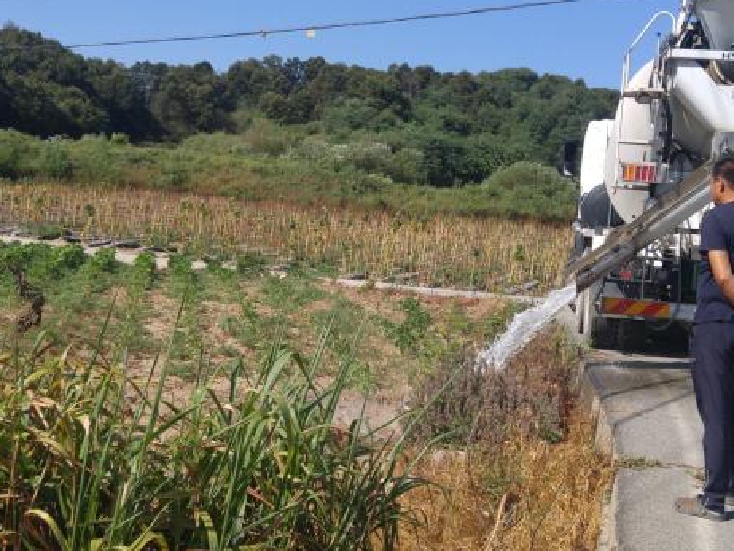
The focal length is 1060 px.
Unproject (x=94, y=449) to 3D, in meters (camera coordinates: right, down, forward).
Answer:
(-0.84, 0.54, 3.35)

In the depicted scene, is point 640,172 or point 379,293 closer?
point 640,172

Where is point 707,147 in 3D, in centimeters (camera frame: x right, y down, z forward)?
(324, -122, 996)

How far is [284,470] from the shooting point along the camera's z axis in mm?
3459

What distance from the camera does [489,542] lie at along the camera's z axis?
3836 millimetres

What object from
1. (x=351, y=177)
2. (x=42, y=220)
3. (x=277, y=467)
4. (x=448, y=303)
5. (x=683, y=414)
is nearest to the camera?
(x=277, y=467)

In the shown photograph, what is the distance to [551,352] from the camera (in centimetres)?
1016

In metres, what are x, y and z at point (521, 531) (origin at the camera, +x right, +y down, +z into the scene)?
(0.77, 1.26, 5.30)

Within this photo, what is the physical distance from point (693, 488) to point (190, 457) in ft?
11.8

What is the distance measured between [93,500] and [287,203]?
104 ft

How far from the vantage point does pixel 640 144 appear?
1056 centimetres

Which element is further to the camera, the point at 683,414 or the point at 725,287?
the point at 683,414

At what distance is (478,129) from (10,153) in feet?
112

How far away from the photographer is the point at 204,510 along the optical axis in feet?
11.1

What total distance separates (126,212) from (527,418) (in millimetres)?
19766

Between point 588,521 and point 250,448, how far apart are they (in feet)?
9.29

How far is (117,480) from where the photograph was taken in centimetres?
341

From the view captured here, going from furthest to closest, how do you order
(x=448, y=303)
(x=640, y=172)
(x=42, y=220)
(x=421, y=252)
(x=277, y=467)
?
(x=42, y=220) → (x=421, y=252) → (x=448, y=303) → (x=640, y=172) → (x=277, y=467)

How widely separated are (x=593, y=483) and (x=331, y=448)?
2.93 m

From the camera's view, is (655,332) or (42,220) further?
(42,220)

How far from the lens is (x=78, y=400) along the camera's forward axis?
3622 mm

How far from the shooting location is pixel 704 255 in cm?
546

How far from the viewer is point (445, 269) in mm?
20037
